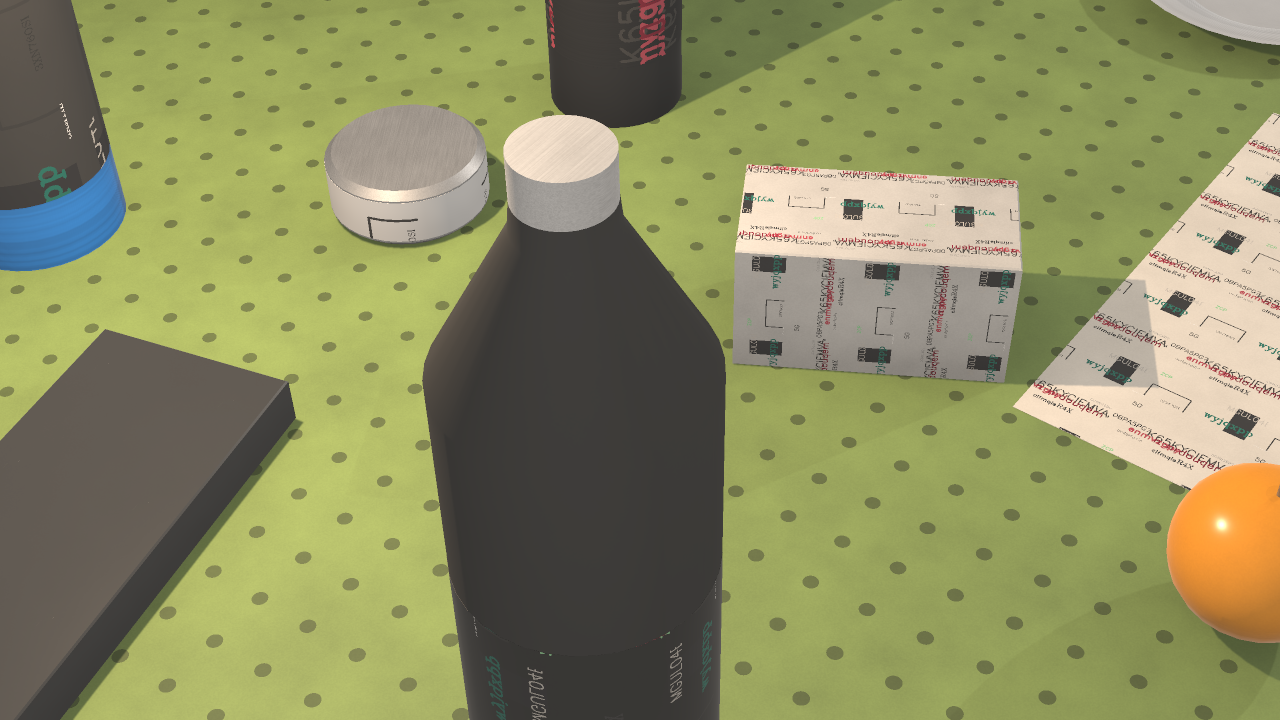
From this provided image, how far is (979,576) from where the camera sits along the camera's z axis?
755 mm

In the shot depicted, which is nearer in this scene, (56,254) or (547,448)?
(547,448)

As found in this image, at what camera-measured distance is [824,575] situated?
29.80 inches

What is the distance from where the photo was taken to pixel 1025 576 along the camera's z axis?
2.475 ft

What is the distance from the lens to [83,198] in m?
0.908

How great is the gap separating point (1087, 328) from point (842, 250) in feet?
0.480

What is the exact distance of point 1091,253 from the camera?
2.990ft

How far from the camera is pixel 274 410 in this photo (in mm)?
811

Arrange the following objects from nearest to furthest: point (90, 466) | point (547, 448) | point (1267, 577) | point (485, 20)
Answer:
1. point (547, 448)
2. point (1267, 577)
3. point (90, 466)
4. point (485, 20)

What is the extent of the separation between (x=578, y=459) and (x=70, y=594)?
334mm

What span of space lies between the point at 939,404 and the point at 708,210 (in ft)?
0.600

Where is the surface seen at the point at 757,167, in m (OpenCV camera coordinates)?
(0.057, -0.093, 0.853)

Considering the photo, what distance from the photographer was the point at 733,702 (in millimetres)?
709

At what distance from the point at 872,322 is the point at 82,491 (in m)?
0.362

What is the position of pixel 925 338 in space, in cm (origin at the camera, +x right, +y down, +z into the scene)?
(13.4, -1.0, 82.8)

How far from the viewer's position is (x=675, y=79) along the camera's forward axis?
3.295 feet

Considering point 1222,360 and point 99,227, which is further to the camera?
point 99,227
